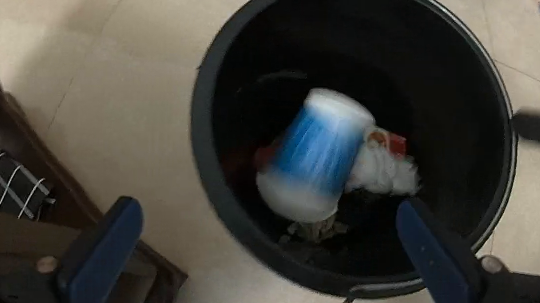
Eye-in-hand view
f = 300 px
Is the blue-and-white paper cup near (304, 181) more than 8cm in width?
No.
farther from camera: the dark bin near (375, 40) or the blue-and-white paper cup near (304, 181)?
dark bin
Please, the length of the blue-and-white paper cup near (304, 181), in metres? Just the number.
0.10
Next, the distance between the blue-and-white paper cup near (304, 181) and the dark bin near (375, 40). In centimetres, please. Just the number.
17
